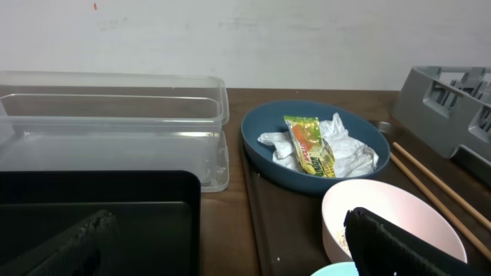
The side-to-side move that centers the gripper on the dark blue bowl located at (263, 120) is five centimetres right.
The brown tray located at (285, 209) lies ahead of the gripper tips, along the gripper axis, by seventeen centimetres.
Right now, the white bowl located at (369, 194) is twenty-five centimetres from the gripper tips.
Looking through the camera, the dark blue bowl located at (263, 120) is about forty-four centimetres away.
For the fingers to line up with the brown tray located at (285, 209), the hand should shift seven centimetres right.
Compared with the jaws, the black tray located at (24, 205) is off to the left.
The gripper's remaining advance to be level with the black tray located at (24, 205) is sixteen centimetres.
